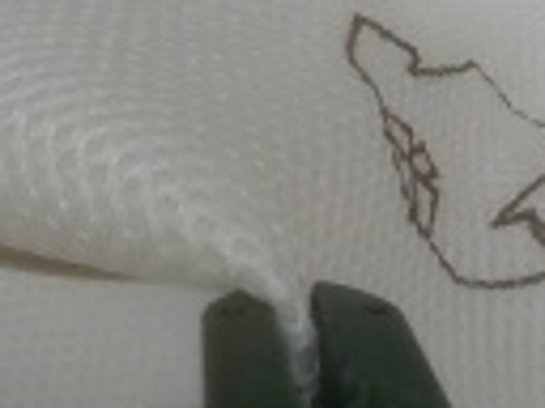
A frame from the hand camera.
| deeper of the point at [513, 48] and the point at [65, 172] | the point at [513, 48] |
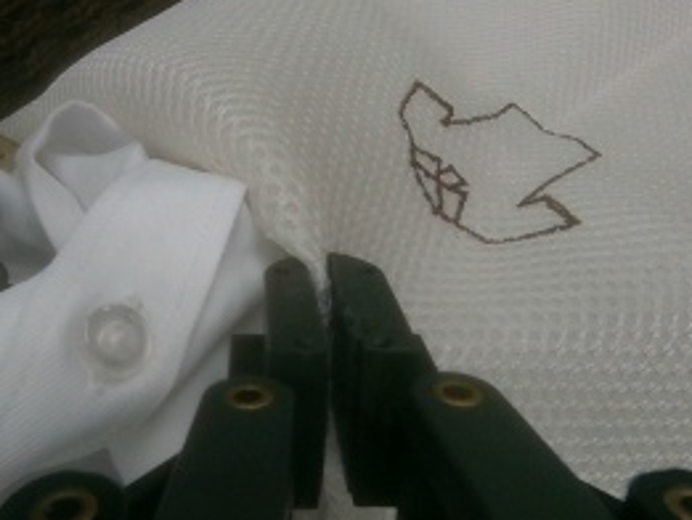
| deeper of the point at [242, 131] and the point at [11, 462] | the point at [242, 131] |
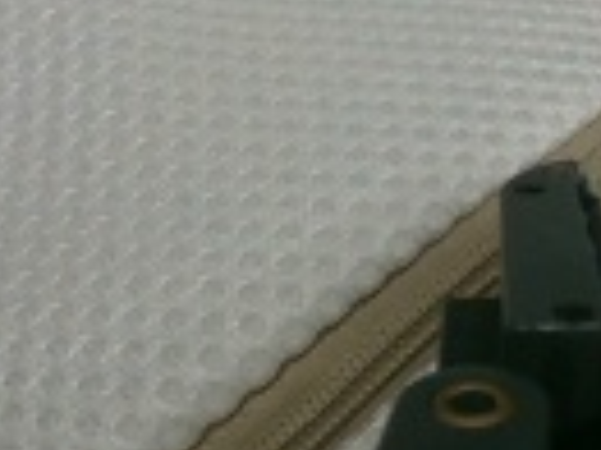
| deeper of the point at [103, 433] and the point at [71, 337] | the point at [71, 337] |
